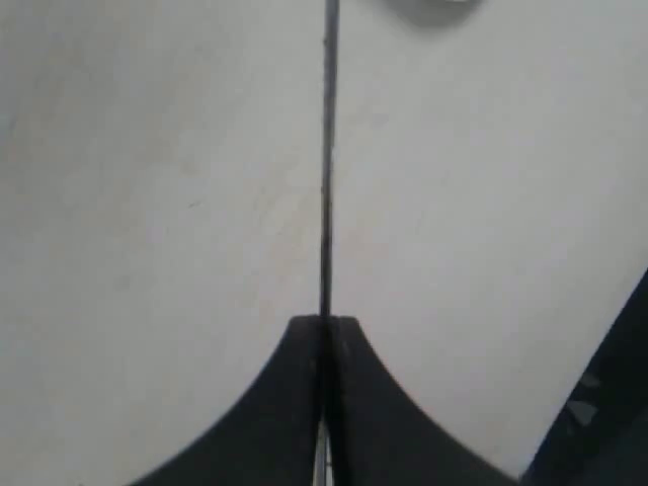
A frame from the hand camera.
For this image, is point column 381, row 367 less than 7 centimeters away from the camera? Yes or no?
no
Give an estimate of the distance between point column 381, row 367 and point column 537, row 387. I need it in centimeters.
Straight line: 25.0 centimeters.
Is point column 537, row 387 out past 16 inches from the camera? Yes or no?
no
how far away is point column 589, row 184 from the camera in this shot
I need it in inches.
The depth is 11.2 inches.
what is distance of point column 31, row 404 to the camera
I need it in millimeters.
Depth: 243 millimeters.
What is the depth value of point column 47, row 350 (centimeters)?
The depth is 24.0 centimeters.
